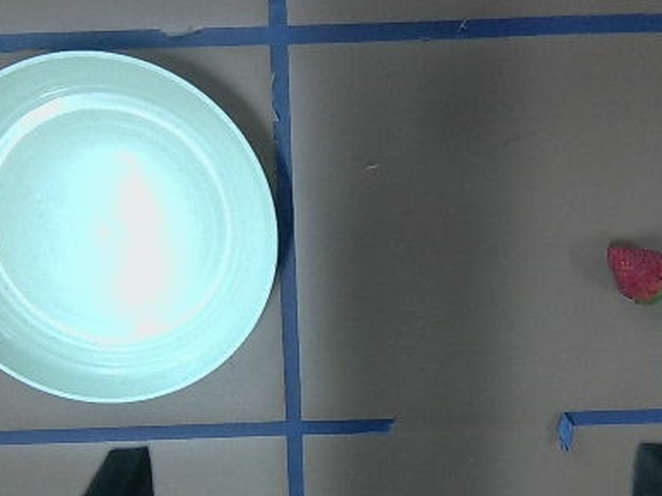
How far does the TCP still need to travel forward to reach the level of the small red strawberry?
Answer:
11.7 inches
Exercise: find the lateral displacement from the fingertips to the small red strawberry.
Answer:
right 6.2 inches
